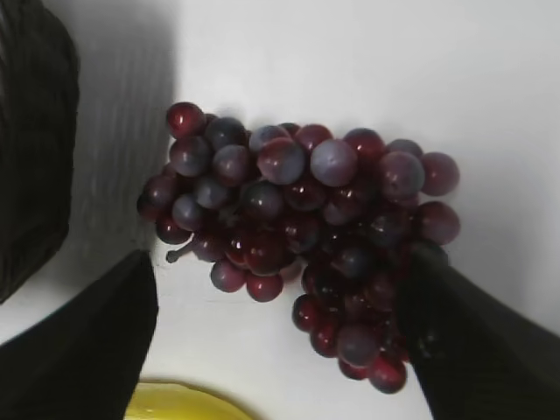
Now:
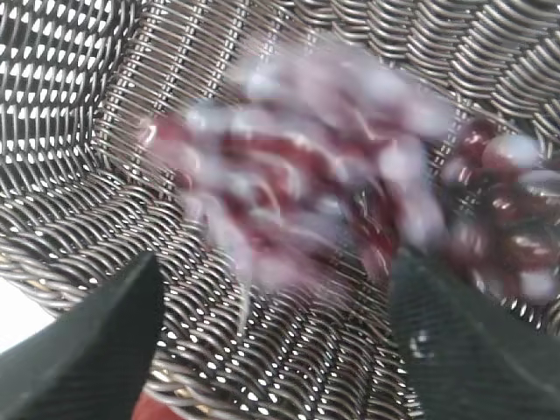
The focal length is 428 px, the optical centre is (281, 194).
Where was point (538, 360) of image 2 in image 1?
on the gripper
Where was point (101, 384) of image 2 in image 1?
on the gripper
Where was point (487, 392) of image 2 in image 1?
on the gripper
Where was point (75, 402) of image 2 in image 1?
on the gripper
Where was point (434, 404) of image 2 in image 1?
on the gripper
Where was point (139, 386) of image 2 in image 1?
on the gripper
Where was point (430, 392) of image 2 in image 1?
on the gripper
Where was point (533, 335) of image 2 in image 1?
on the gripper
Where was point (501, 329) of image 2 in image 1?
on the gripper
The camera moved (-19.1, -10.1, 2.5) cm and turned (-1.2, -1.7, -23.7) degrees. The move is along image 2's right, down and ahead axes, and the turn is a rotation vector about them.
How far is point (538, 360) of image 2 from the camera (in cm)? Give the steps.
Same point in image 1: it moves with the camera, so can't triangulate
Depth by eye ~ 6.9 cm
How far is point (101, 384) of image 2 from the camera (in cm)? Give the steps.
Same point in image 1: it moves with the camera, so can't triangulate
Depth by eye ~ 8.4 cm
